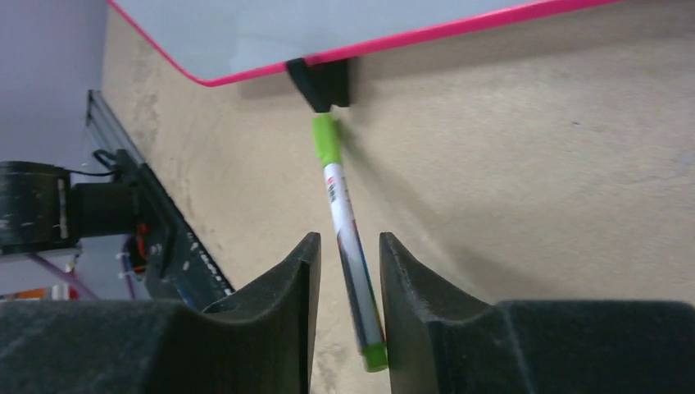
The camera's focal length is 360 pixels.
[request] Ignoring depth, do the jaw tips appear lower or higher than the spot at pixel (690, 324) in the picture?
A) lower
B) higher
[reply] B)
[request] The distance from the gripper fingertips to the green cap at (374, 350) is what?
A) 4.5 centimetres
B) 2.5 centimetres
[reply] A)
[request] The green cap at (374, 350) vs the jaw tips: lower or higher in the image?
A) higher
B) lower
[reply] B)
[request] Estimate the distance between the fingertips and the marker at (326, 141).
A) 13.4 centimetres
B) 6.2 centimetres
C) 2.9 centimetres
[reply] B)
